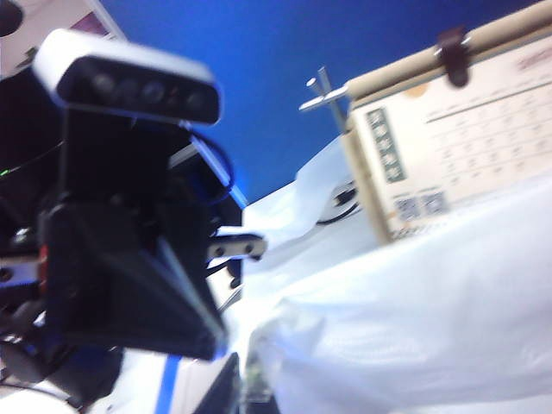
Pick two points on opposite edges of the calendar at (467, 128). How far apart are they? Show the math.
Real size ≈ 8.1 cm
Edge pixels: (452, 86), (492, 192)
Size in the image = √((492 - 452)² + (192 - 86)²) = 113 px
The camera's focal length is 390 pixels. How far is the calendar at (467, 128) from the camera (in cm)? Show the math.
Distance from the camera = focal length · real size / size in the image = 390 · 8.1 / 113 = 28.0 cm
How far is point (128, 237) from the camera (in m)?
0.167
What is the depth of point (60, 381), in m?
0.383
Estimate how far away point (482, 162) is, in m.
0.281
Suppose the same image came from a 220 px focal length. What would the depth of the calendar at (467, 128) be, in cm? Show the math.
Distance from the camera = focal length · real size / size in the image = 220 · 8.1 / 113 = 15.8 cm
